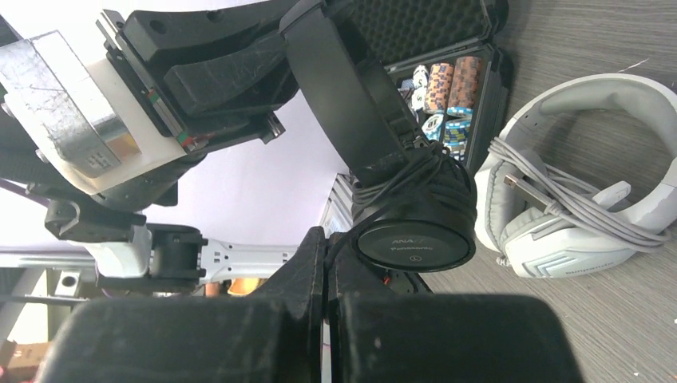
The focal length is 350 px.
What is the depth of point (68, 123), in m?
0.119
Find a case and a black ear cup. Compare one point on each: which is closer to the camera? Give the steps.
Case: at (417, 32), depth ≈ 56.3 cm
Black ear cup: at (417, 239), depth ≈ 17.2 cm
Comparison: 17.2 < 56.3
Closer: black ear cup
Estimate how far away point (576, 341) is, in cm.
35.8
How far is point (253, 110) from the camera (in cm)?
21.2
